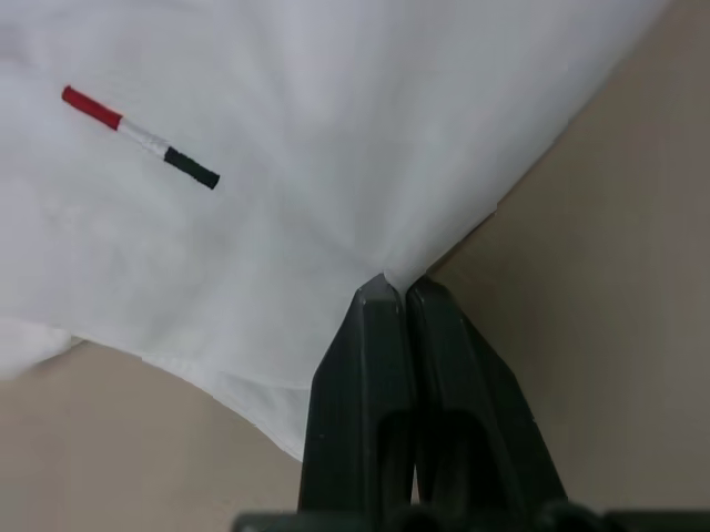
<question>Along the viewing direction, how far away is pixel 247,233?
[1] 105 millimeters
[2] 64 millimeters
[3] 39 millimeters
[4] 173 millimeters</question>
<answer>1</answer>
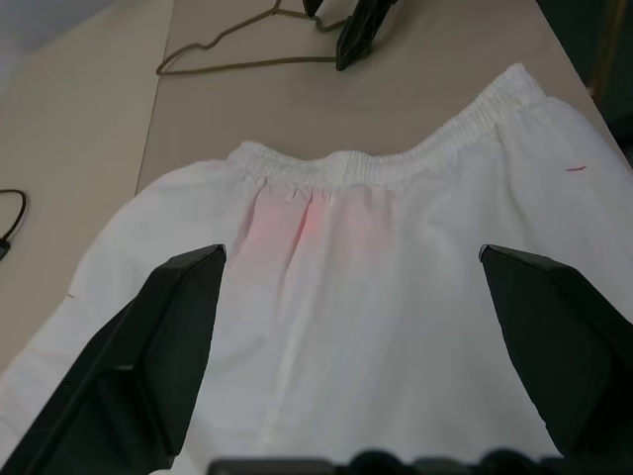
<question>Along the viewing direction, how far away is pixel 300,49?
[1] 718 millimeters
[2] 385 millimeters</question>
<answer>2</answer>
